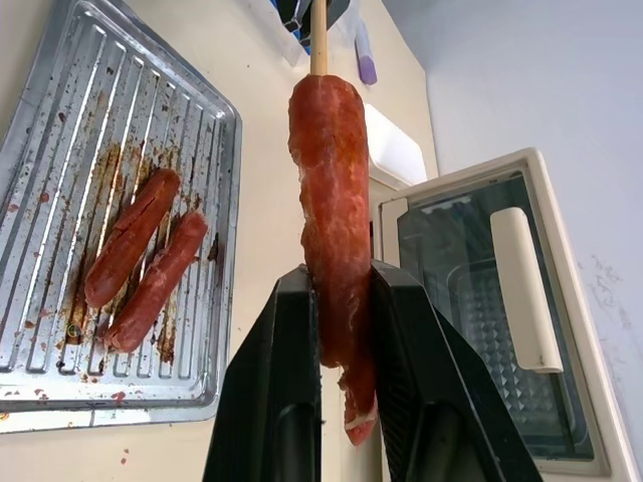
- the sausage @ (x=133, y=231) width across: 0.018 m.
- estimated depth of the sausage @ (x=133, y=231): 0.203 m.
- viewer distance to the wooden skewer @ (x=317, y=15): 0.127 m.
